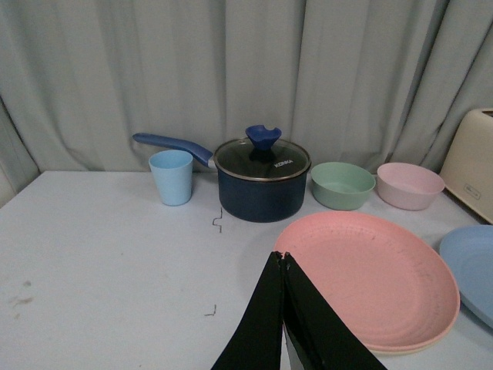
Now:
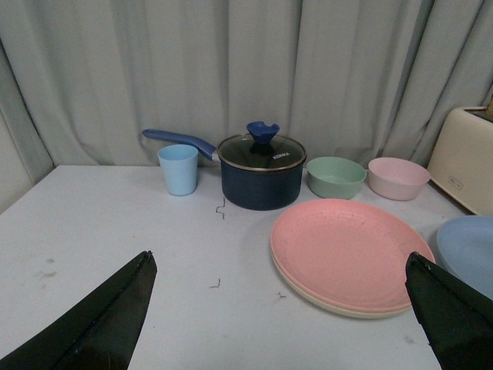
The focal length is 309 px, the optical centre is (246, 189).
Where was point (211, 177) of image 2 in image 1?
[207, 184]
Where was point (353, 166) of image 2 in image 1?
[361, 172]
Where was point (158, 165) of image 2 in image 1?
[150, 172]
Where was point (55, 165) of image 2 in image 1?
[41, 171]
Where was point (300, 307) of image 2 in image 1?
hidden
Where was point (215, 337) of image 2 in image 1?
out of view
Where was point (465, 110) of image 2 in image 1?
[484, 112]
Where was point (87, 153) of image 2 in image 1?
[74, 159]
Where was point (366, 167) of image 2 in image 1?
[374, 173]
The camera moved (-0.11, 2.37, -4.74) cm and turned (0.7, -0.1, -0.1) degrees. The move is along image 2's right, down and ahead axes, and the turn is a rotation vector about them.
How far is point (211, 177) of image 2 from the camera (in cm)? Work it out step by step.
Match in image 1: (207, 184)
Lens distortion: small
With the camera's turn undone = (207, 184) rotated by (-0.7, 0.1, 0.1) degrees = (208, 188)
Parallax in y = 188 − 177 = 11 px
Pixels from centre = 188 − 189 = -1 px
Depth = (focal length × move down − pixels from centre × move ahead) ÷ parallax = (309 × 2.37 − (-1) × (-4.74)) ÷ 11 = (732.33 − 4.74) ÷ 11 = 727.59 ÷ 11 = 66.1 cm
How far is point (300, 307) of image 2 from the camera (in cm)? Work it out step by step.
Match in image 1: hidden, so can't triangulate
Estimated depth ≈ 39.1 cm
